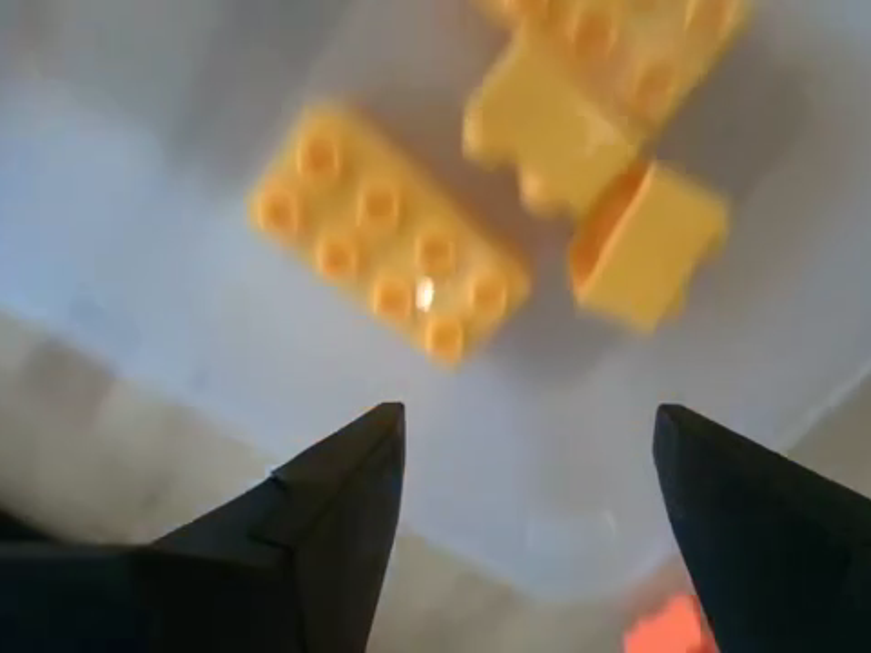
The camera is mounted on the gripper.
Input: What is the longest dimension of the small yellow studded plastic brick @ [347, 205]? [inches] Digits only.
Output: 2.5
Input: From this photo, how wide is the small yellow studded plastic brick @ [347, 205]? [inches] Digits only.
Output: 1.3
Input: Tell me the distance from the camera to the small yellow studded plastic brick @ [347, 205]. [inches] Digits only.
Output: 5.2
